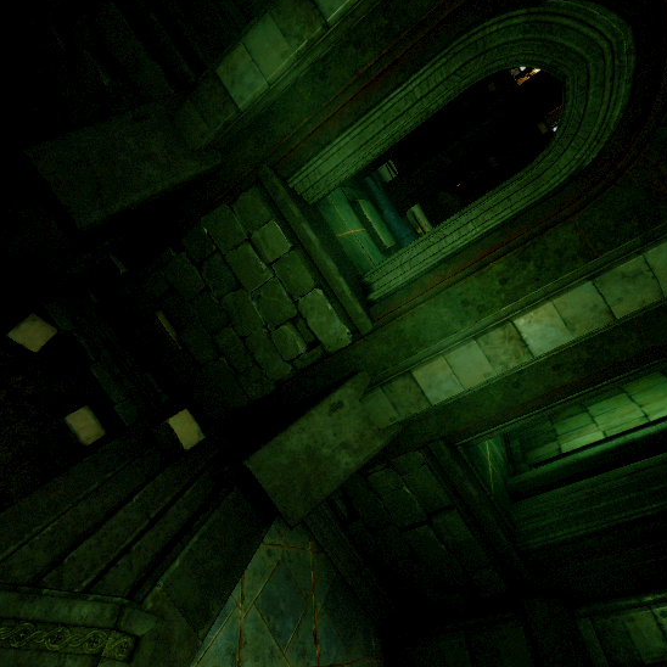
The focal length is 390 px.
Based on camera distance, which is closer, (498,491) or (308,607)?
(308,607)

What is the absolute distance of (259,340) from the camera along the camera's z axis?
5237 millimetres

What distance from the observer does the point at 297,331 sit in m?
5.23

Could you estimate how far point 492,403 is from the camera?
455cm

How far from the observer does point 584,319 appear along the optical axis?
381 cm

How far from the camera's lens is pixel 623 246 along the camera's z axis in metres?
3.67

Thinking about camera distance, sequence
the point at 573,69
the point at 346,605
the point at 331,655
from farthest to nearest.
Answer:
the point at 346,605
the point at 331,655
the point at 573,69

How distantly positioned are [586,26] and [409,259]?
2.81 m

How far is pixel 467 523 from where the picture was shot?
5.31 meters

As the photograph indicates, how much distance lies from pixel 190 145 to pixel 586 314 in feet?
15.4

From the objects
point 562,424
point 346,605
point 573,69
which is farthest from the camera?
point 562,424

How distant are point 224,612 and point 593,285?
4917 millimetres

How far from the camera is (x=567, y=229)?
3.77 m

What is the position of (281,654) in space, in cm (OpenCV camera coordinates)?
(-55, 345, 439)

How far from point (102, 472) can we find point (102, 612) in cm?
182

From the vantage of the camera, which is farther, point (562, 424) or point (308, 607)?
point (562, 424)

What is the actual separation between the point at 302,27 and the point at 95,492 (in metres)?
5.30

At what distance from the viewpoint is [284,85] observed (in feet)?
13.6

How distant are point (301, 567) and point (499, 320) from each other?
13.1 ft

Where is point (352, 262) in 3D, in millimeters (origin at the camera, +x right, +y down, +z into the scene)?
(268, -1007, 5430)

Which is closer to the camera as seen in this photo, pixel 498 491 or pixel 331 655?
pixel 331 655

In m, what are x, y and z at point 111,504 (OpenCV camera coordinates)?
(-2.41, 1.85, 4.43)

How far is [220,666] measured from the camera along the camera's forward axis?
3843 mm
